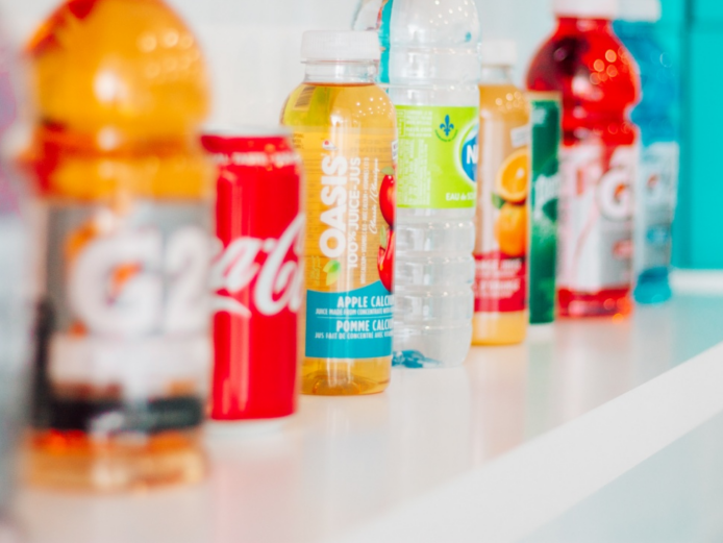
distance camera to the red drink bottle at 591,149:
126.1 cm
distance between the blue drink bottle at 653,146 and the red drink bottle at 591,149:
10.5 cm
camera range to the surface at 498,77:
118.7 cm
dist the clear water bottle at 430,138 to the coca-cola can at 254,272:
19.3 cm
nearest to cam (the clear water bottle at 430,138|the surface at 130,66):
the surface at 130,66
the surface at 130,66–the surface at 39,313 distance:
11.0 cm
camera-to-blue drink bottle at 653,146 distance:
135.0 cm
